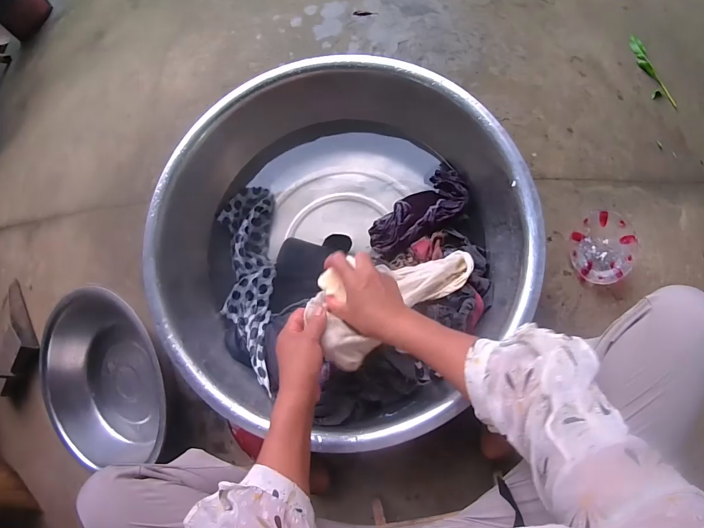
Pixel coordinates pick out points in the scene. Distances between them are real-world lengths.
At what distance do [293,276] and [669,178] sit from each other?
95.2 centimetres

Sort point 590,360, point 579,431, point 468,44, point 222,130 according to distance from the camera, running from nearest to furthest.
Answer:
point 579,431
point 590,360
point 222,130
point 468,44

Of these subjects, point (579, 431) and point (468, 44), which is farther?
point (468, 44)

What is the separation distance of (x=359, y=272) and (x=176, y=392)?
1.701ft

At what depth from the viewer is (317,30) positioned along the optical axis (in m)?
0.911

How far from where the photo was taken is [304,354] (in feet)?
1.407

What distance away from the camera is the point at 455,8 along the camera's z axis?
88.2 centimetres

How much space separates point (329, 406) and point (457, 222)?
1.368 feet

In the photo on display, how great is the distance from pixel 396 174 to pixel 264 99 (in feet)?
0.984

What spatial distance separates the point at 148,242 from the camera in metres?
0.619

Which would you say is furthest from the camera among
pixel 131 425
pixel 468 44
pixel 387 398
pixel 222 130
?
pixel 468 44

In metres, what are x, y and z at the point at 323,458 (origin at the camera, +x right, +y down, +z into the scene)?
(-0.058, 0.360, 0.645)

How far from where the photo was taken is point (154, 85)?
0.929 meters

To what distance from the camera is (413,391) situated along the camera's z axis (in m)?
0.588

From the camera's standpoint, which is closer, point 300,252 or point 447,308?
point 447,308

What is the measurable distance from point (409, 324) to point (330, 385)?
0.646 ft

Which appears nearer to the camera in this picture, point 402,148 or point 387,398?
point 387,398

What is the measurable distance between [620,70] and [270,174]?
995 millimetres

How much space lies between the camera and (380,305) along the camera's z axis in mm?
485

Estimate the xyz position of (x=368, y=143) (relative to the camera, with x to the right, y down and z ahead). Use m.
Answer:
(0.032, -0.251, 0.774)

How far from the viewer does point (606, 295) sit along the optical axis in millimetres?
696

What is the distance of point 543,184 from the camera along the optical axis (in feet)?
2.480

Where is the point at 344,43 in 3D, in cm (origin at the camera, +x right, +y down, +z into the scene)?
(-2.9, -57.9, 89.1)
